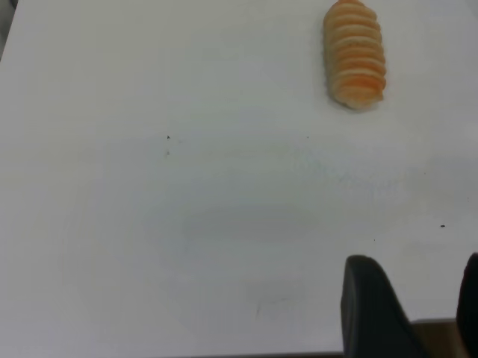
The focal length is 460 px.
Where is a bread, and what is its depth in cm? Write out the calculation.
Location: (354, 53)
Edges: (323, 59), (383, 51)
Apparent size = sqrt((383 - 323)^2 + (59 - 51)^2) = 61 px
True size ≈ 6.7 cm
Depth = focal length * true size / apparent size = 460 * 6.7 / 61 = 50.5 cm
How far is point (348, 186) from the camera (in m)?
0.478
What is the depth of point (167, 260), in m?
0.446
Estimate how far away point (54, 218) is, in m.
0.468
